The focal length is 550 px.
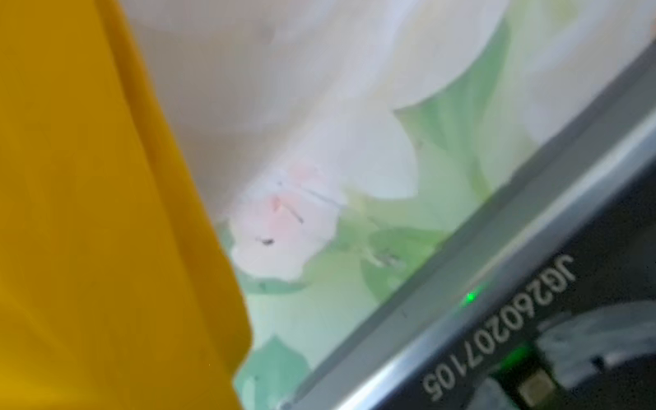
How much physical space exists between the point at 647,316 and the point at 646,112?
0.049m

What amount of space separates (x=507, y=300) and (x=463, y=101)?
3.5 cm

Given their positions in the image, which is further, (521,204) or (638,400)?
(521,204)

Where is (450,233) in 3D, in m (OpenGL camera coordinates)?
(0.022, -0.004, -0.118)

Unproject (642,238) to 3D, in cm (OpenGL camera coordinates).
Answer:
(6.2, -0.5, -13.4)

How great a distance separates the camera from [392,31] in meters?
0.102

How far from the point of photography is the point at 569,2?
0.121 m

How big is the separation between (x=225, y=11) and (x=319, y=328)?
76 mm

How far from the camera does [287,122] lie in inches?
4.13

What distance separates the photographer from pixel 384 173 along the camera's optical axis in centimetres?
12.2

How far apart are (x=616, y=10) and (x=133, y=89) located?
10.1 centimetres

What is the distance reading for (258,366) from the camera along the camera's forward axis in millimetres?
140

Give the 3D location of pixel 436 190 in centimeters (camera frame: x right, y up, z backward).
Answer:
(2.1, 0.3, -12.5)

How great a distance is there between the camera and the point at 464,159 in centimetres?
12.4

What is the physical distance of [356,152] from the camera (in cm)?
11.4

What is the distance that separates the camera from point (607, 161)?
133 mm

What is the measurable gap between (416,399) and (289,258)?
0.110ft

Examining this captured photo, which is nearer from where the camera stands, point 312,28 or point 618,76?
point 312,28

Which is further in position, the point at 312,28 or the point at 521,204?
the point at 521,204

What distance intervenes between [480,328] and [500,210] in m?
0.022

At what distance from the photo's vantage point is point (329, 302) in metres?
0.135
